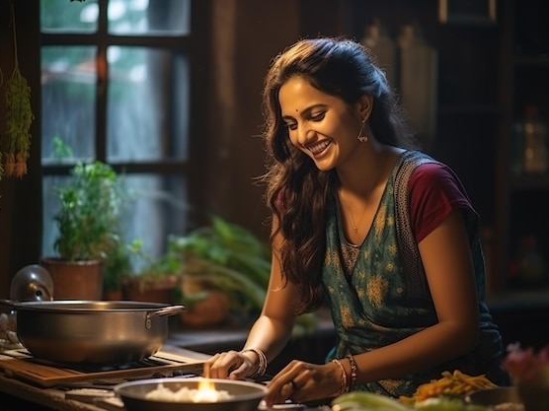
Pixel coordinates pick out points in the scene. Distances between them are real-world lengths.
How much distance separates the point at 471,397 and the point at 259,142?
327cm

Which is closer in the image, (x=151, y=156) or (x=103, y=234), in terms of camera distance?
(x=103, y=234)

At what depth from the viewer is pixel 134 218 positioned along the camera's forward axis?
19.5ft

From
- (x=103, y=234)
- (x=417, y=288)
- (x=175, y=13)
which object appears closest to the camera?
(x=417, y=288)

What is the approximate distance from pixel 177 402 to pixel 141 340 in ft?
2.80

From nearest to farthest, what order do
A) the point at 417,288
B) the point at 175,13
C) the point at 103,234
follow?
the point at 417,288, the point at 103,234, the point at 175,13

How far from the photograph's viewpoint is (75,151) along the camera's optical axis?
18.7 feet

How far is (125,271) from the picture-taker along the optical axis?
5325mm

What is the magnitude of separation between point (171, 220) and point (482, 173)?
1.39m

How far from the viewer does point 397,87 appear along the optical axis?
6.05m

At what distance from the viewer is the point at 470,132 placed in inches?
262

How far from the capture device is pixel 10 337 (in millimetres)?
4119

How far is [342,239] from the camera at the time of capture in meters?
4.00

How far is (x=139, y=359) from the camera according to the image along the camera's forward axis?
371cm

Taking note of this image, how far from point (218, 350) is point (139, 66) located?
1281mm

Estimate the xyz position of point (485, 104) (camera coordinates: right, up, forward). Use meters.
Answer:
(0.87, 0.42, 6.56)

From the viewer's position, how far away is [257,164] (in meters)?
5.98

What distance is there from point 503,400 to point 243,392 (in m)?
0.48

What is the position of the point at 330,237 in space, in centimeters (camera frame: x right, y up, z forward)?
(14, -8, 403)

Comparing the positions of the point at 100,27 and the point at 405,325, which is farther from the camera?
the point at 100,27

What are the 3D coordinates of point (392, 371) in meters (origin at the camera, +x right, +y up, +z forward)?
(0.27, -0.38, 3.62)

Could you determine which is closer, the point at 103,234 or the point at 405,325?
the point at 405,325

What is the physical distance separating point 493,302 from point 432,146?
65 centimetres
